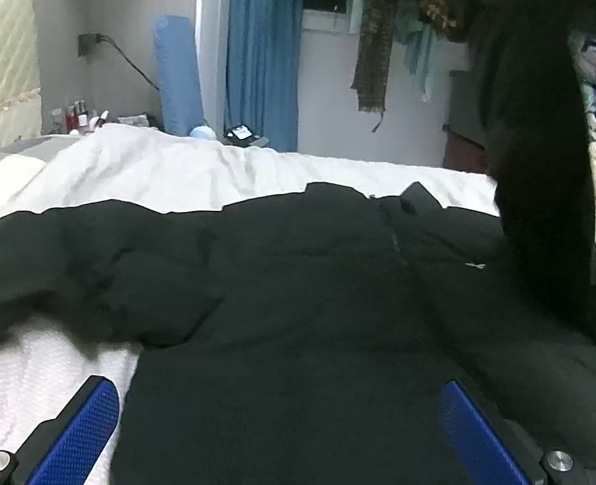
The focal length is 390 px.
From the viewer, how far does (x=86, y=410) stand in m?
0.083

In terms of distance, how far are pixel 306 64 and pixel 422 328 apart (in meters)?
2.068

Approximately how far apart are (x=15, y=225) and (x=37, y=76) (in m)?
0.867

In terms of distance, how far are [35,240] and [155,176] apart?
42.0 centimetres

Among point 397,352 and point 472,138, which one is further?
point 472,138

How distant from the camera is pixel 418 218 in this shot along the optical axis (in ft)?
1.859

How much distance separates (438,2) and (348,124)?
4.091ft

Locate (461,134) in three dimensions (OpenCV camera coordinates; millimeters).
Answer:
(982, -655, 2105)

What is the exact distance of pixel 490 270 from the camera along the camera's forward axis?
46.8 cm

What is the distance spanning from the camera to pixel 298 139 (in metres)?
2.339

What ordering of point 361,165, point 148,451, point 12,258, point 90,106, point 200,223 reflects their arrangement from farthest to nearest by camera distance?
point 90,106 → point 361,165 → point 200,223 → point 12,258 → point 148,451

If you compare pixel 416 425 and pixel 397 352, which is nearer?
pixel 416 425

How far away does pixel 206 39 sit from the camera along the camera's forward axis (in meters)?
1.364

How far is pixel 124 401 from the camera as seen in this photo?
26.6 centimetres

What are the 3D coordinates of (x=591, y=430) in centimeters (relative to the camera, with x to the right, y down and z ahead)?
(25.0, 15.0, 22.3)

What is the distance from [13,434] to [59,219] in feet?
0.712

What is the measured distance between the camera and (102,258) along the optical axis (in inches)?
13.34

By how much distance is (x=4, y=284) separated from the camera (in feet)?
0.855

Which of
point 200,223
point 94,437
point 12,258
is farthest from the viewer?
point 200,223

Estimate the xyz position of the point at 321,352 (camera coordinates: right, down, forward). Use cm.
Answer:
(2.0, 9.3, 31.9)

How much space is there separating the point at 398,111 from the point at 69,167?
211.9cm

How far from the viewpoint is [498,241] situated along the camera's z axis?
516 mm

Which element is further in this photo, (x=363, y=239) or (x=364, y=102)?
(x=364, y=102)
